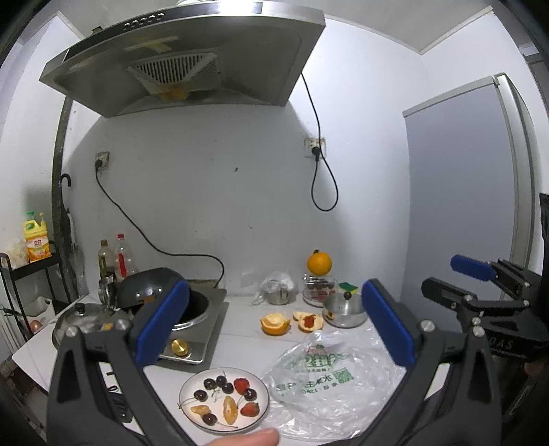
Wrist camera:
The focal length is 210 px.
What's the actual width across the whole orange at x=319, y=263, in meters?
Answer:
I'd put it at 0.094 meters.
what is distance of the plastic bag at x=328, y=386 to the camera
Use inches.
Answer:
14.2 inches from the camera.
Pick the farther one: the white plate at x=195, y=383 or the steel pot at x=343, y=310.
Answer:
It's the steel pot.
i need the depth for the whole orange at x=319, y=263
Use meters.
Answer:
Estimated at 0.748 meters.
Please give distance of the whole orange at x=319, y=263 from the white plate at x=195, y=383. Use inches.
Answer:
The distance is about 22.4 inches.
